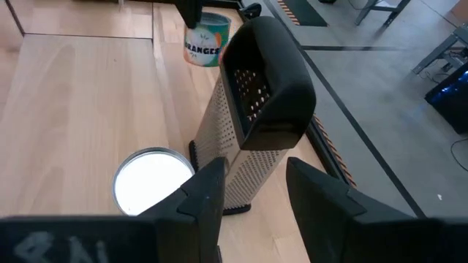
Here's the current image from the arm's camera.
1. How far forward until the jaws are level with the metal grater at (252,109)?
9.4 centimetres
